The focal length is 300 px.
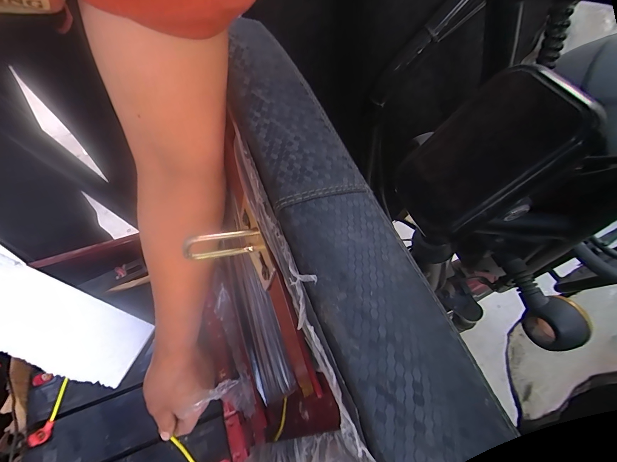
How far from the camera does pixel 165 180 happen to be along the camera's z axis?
9.76 inches

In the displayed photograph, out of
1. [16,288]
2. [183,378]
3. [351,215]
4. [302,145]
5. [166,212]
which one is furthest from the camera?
[16,288]

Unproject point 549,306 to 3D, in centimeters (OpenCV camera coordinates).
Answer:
(24.0, 7.6, 29.8)

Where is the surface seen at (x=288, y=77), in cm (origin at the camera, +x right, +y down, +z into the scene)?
(-1.6, -12.4, 24.2)

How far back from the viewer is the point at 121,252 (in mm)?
526

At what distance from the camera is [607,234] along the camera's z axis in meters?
0.417

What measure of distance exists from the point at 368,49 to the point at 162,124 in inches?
14.09

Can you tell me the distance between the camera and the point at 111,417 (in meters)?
0.414

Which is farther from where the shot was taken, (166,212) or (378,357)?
(166,212)

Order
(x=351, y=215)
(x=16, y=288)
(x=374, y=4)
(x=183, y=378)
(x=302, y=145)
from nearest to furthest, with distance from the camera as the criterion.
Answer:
(x=351, y=215)
(x=302, y=145)
(x=183, y=378)
(x=374, y=4)
(x=16, y=288)

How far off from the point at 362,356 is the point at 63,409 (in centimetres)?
51.2

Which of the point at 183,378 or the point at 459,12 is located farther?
the point at 459,12

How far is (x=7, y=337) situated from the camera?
1.365 feet

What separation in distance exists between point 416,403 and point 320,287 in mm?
61

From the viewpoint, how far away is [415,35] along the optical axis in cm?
44.0

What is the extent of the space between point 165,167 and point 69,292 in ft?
1.203

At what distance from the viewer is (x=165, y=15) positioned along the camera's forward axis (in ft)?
0.519

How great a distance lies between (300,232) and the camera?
0.517 feet

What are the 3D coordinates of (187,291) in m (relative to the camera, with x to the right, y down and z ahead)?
(-0.123, 0.062, 0.304)

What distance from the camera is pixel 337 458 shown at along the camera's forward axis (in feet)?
0.437

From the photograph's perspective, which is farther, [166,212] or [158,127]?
[166,212]

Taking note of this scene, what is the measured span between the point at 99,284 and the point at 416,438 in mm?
544

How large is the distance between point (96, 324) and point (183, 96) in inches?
16.62
